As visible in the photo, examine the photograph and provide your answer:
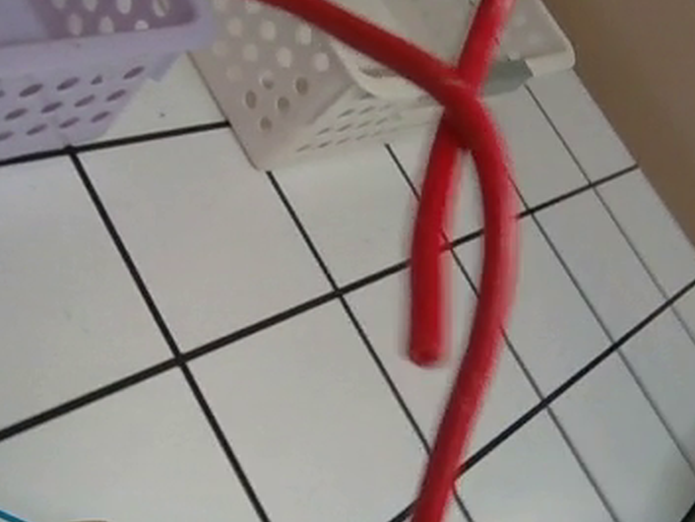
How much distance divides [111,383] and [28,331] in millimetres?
35

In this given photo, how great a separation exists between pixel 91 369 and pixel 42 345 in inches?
0.79

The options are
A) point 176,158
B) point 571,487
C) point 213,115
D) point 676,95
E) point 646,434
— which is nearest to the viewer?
point 176,158

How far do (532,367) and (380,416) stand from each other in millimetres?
126

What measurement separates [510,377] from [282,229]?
152 mm

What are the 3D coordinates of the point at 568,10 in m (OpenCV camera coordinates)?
(0.196, -0.225, 0.737)

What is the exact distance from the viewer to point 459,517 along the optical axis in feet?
1.17

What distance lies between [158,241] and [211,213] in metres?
0.04

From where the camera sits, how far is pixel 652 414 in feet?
1.65

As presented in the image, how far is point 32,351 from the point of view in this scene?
26.4 cm

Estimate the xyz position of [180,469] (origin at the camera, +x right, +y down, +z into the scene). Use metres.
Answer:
(-0.062, 0.077, 0.279)

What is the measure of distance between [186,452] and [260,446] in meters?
0.03

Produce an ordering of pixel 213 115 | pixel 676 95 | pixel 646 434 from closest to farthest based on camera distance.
pixel 213 115 → pixel 646 434 → pixel 676 95

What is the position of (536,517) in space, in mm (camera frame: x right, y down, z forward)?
(91, 125, 391)

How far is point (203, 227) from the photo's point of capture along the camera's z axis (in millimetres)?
343

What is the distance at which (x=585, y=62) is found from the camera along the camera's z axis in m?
0.74

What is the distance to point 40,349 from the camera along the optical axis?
266 mm

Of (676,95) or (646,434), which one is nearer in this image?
(646,434)

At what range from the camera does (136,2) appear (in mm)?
296

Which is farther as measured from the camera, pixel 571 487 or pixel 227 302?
pixel 571 487

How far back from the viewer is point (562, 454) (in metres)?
0.43

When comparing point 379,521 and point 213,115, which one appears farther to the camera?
point 213,115

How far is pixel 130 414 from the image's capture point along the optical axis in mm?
277
